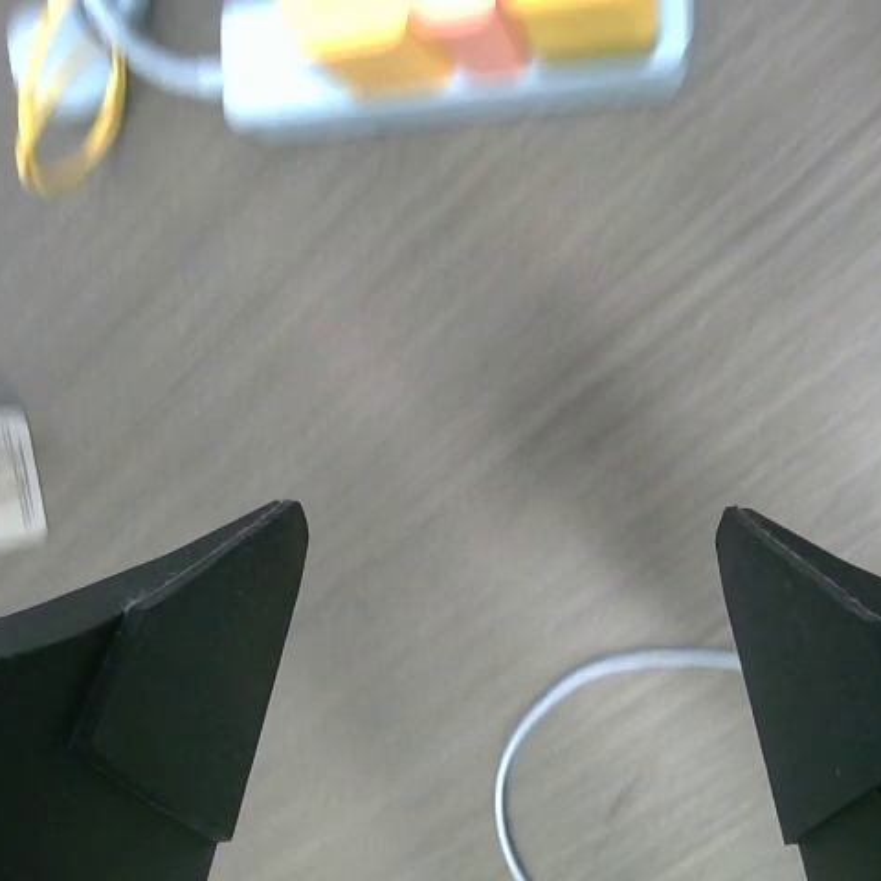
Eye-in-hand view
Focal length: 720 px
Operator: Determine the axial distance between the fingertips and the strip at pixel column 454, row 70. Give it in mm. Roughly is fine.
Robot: 167
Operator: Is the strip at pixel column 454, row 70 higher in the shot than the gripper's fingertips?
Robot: yes
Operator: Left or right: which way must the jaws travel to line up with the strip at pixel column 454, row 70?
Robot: left
